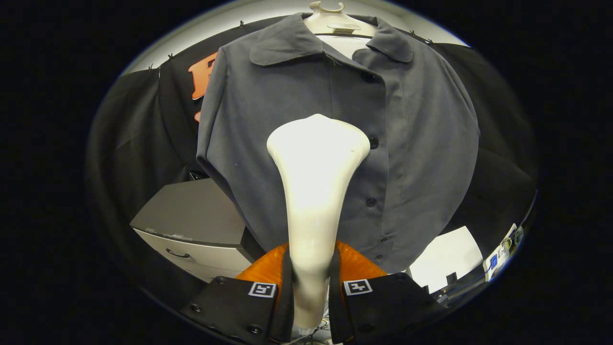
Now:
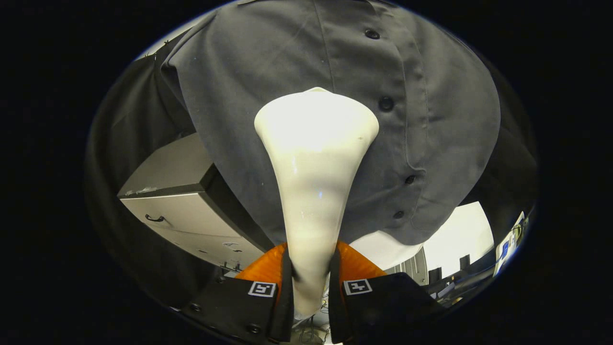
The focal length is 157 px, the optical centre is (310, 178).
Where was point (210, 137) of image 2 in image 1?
[257, 224]
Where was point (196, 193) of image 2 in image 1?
[234, 248]
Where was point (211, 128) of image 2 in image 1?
[257, 218]
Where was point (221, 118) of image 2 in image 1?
[264, 212]
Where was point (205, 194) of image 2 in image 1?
[242, 249]
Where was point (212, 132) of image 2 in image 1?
[258, 221]
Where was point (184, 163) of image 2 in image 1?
[213, 218]
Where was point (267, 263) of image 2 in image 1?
on the gripper
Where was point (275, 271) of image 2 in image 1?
on the gripper
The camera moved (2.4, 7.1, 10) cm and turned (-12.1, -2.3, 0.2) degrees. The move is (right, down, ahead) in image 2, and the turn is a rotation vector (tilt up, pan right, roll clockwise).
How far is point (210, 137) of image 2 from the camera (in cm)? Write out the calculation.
Same point in image 1: (257, 224)
Lens distortion: too large to triangulate
Depth ≈ 11.6 cm
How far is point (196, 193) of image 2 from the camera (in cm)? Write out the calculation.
Same point in image 1: (234, 248)
Lens distortion: too large to triangulate
Depth ≈ 16.6 cm
